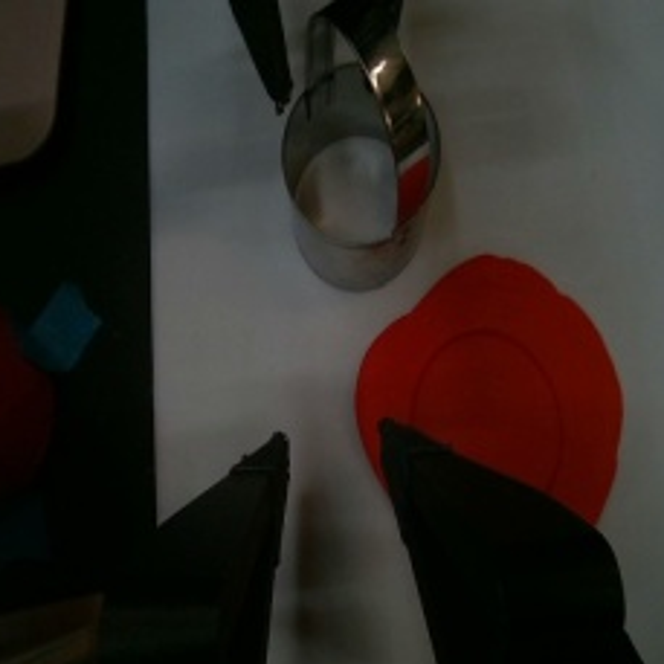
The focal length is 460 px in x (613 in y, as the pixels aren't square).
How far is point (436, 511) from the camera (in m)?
0.100
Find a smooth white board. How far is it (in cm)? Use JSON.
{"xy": [245, 349], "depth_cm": 18.4}
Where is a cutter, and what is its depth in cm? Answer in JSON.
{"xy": [360, 181], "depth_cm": 19.2}
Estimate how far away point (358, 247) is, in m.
0.156
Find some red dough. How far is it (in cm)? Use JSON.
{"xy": [491, 392], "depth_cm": 16.9}
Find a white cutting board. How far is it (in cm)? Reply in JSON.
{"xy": [245, 320], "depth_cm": 18.6}
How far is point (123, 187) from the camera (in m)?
0.201
